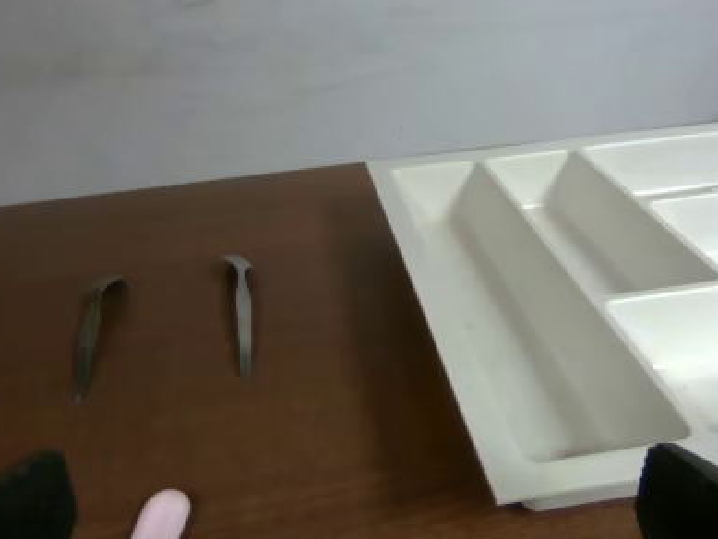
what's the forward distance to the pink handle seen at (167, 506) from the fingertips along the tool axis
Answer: To be level with the pink handle seen at (167, 506), the gripper must still advance 130 mm.
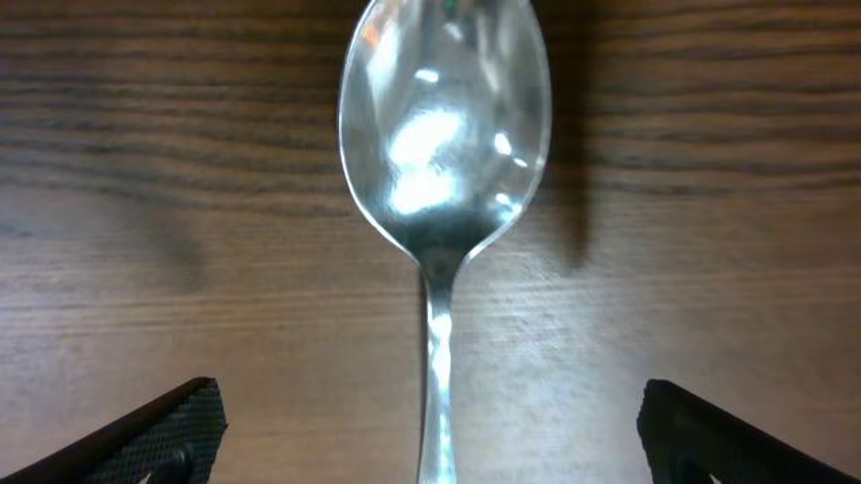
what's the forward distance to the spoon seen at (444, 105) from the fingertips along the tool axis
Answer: To be level with the spoon seen at (444, 105), the gripper must still advance 19 mm.
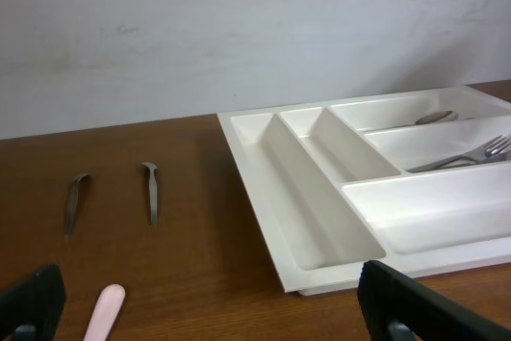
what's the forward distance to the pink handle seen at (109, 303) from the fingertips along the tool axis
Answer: To be level with the pink handle seen at (109, 303), the gripper must still advance 121 mm.
